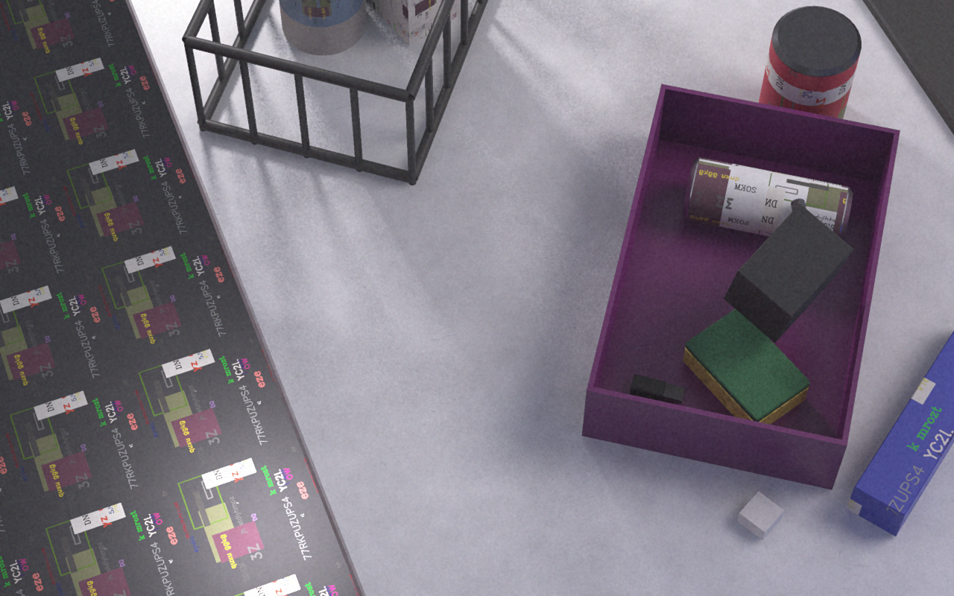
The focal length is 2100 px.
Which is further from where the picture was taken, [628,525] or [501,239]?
[501,239]

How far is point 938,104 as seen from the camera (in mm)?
1819

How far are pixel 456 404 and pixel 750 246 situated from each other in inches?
11.27

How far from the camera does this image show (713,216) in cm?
172.9

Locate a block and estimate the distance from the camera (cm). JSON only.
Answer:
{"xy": [760, 515], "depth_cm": 160.9}

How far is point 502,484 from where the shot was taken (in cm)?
163.8

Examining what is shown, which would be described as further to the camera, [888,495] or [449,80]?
[449,80]

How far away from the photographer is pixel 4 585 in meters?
2.503

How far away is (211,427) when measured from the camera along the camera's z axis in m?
2.615

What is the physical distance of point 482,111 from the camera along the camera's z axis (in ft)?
5.989

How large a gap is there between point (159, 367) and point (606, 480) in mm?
1138

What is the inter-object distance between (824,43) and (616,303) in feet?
0.915

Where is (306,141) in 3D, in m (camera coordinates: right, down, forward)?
(-0.144, -0.133, 1.778)

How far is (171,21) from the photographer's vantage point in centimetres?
187.5

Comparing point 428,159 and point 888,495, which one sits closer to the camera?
point 888,495

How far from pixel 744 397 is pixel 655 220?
0.646ft

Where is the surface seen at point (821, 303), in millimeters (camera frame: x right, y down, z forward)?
(283, 5, 1722)

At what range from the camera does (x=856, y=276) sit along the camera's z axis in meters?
1.736
